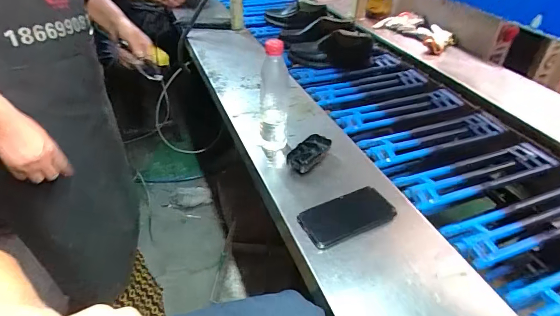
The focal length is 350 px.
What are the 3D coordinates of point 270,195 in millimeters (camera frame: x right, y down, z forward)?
(-18, 71, 671)

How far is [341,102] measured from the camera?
1.09 meters

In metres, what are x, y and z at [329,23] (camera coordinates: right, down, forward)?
(0.181, -0.493, 1.299)

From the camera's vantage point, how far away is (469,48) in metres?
1.36

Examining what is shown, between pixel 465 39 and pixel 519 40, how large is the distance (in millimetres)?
324

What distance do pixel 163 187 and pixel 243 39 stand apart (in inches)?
36.31

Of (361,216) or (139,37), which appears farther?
(139,37)

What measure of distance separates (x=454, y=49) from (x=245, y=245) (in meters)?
1.16

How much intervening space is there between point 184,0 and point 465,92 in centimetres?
137.9

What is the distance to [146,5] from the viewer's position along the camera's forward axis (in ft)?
6.20

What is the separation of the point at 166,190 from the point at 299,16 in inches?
43.33

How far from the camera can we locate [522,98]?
122.2cm

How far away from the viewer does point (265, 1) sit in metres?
1.99

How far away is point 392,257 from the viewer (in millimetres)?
558

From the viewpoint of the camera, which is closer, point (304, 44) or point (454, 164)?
point (454, 164)

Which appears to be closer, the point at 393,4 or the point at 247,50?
the point at 247,50

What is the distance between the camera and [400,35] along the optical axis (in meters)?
1.47

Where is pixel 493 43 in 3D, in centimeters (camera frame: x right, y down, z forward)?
(78.1, -41.8, 129.0)

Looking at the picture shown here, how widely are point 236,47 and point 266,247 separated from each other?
82.0 cm

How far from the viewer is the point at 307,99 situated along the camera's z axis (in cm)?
100.2

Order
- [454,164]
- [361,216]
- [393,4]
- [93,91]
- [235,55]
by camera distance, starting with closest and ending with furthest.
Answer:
[361,216]
[93,91]
[454,164]
[235,55]
[393,4]

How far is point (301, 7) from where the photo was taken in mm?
1597

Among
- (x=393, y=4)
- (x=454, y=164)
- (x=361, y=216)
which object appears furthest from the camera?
(x=393, y=4)
